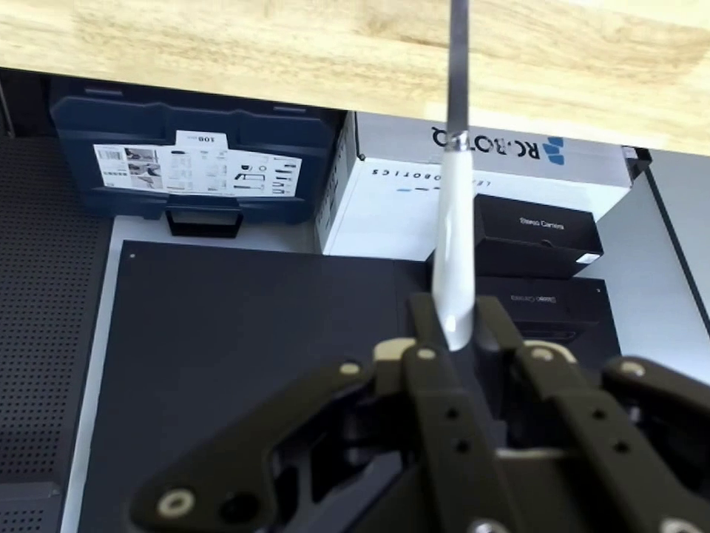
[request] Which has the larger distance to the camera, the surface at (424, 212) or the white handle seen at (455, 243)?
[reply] The surface at (424, 212) is the farther one.
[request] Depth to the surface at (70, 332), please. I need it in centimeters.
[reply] It's about 82.6 centimeters away.
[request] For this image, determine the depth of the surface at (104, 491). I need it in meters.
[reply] I'd estimate 0.707 meters.
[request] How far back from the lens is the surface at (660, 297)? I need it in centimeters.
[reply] I'd say 113.6 centimeters.
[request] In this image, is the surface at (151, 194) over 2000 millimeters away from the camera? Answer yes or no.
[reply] No
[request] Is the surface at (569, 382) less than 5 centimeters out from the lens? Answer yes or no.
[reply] No
